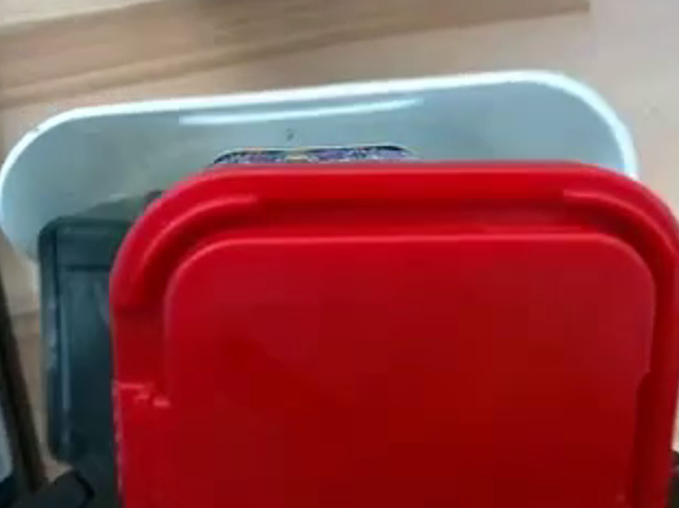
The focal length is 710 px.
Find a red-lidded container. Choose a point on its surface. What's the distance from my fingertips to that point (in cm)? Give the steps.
Where the fingertips would meet: at (355, 407), depth ≈ 11.0 cm
Red-lidded container: at (394, 386), depth ≈ 5.9 cm
Ahead = object depth - fingertip depth = 5.9 - 11.0 = -5.1 cm
Right of the fingertips ≈ -0.1 cm
Down from the fingertips ≈ -1.0 cm
Straight-line distance = √(ahead² + right² + down²) = √((-5.1)² + (-0.1)² + (-1.0)²) = 5.2 cm
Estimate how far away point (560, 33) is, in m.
0.22
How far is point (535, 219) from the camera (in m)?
0.06
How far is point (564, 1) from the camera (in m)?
0.22
